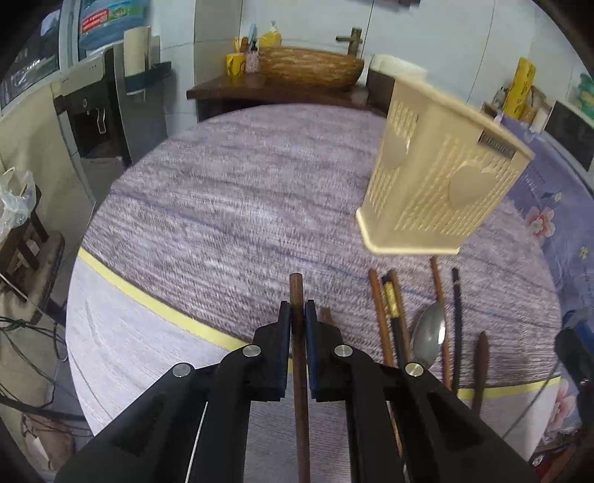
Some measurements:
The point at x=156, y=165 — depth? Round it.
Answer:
27cm, roughly.
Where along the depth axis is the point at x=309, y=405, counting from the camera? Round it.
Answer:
13cm, roughly.
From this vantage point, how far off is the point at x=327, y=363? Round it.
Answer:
Around 7cm.
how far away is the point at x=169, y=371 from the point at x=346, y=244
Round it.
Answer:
It's about 18cm.
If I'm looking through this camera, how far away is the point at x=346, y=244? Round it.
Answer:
It's roughly 22cm from the lens.
